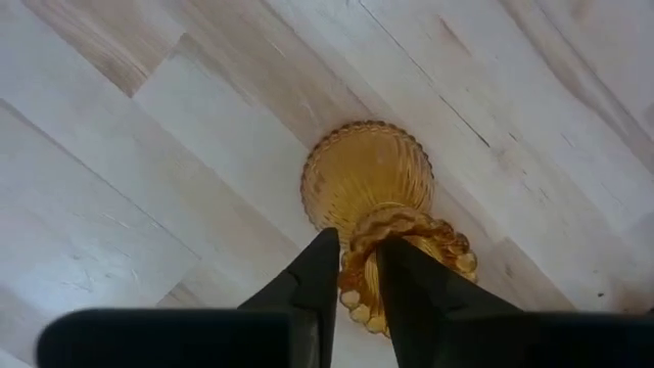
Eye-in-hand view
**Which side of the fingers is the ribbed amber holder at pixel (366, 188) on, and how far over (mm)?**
right: 3

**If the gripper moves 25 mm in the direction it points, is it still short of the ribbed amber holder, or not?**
Nope

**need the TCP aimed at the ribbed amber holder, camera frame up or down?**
up

